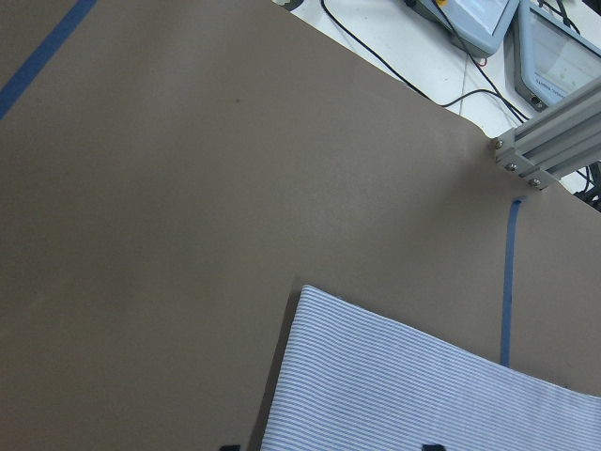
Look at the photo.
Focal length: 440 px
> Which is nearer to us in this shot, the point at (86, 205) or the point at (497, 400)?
The point at (86, 205).
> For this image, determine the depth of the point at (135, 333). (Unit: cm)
24.2 centimetres.
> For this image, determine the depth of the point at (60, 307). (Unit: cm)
23.1 centimetres.
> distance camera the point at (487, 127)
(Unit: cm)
63.4 centimetres.
